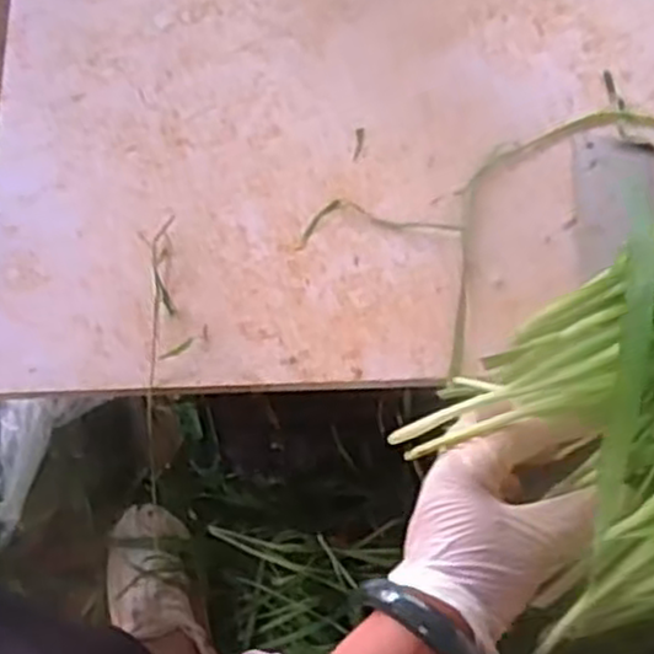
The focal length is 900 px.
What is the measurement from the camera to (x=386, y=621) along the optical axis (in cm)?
39.0

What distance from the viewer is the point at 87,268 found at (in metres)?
0.694

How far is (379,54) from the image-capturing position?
0.815m

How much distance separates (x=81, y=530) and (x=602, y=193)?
21.79 inches

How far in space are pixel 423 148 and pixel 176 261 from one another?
225mm

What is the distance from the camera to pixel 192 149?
765 millimetres

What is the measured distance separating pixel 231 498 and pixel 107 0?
48.7 cm

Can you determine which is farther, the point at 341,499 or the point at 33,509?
the point at 341,499

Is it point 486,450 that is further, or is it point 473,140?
point 473,140

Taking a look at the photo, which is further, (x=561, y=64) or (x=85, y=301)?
(x=561, y=64)

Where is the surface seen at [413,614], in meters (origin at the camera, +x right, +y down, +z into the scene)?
(0.038, 0.127, 0.386)

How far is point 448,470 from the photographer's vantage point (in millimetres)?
425

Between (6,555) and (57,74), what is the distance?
41.9 centimetres

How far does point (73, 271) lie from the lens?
693 mm

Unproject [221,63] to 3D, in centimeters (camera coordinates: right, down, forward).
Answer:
(-9.3, -22.8, 81.6)

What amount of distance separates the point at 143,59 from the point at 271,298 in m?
0.269

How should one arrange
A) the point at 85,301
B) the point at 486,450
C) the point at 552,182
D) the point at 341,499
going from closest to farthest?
the point at 486,450, the point at 85,301, the point at 552,182, the point at 341,499

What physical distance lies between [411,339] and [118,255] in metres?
0.235

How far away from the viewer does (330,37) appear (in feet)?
2.719

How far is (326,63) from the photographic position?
32.02 inches

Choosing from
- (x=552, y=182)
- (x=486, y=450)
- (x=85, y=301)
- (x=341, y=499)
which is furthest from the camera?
(x=341, y=499)

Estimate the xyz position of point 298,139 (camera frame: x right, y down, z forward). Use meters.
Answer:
(-0.025, -0.153, 0.770)

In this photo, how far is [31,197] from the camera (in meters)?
0.733
